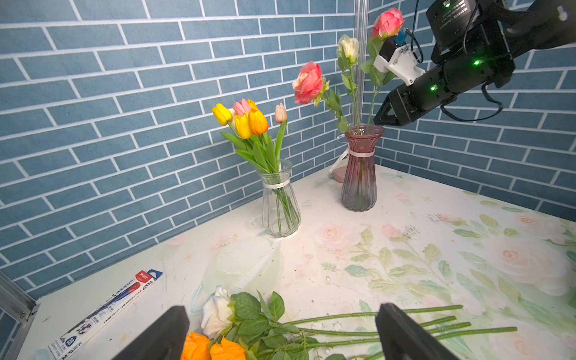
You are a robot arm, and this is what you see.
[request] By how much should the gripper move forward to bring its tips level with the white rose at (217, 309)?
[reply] Along where the gripper points, the separation between its tips and the white rose at (217, 309) is 15.1 cm.
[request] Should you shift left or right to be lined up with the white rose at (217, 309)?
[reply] To reach the white rose at (217, 309), the hand has to go left.
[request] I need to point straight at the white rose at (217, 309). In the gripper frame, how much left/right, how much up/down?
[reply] The alignment correction needed for the white rose at (217, 309) in the end effector's frame is 10.4 cm to the left and 21.7 cm down.
